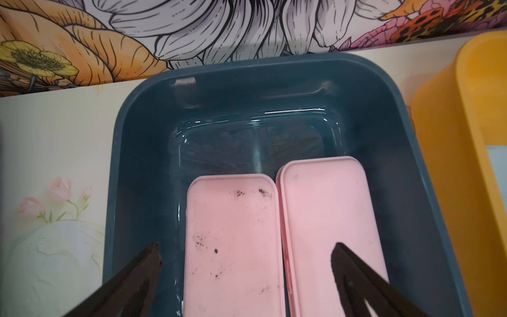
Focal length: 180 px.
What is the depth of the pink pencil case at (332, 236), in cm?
17.4
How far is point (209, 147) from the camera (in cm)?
21.8
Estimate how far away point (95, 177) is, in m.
0.213
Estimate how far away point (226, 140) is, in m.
0.219
